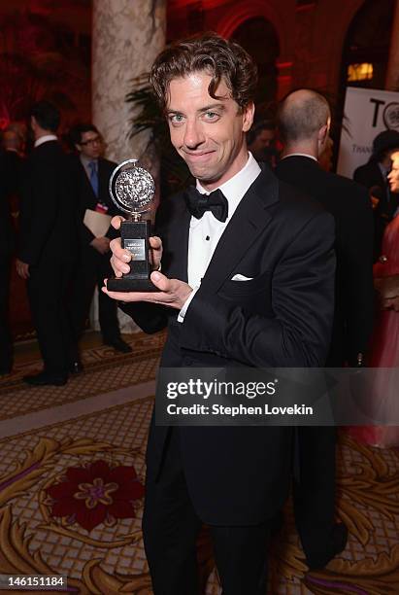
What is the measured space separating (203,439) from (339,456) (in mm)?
2071

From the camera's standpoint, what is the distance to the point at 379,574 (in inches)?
92.5

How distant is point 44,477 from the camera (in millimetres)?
2936

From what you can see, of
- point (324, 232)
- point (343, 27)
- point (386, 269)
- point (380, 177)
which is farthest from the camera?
point (343, 27)

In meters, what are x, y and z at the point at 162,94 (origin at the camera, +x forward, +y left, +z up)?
(1.55, 0.12, 0.63)

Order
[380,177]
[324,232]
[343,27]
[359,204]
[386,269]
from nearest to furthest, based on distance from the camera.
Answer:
[324,232], [359,204], [386,269], [380,177], [343,27]

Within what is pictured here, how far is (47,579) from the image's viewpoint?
2225 millimetres

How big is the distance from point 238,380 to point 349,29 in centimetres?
976

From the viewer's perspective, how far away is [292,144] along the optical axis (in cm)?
251

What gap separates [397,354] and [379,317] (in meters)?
0.29

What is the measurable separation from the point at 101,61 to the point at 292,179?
359 centimetres

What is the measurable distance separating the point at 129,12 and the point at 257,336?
15.5 ft

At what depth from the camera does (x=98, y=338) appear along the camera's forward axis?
532 cm

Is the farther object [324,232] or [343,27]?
[343,27]

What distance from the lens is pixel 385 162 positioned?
499cm

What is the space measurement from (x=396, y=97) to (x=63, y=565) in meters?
5.10

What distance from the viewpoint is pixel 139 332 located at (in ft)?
18.2

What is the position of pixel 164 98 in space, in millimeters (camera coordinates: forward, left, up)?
(1543, 109, 618)

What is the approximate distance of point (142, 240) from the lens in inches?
58.1

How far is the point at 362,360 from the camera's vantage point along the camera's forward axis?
272cm

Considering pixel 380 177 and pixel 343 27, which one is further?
pixel 343 27

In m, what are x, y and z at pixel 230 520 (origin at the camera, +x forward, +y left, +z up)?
(1.52, -0.10, -0.69)

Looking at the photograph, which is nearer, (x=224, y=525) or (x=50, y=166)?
(x=224, y=525)
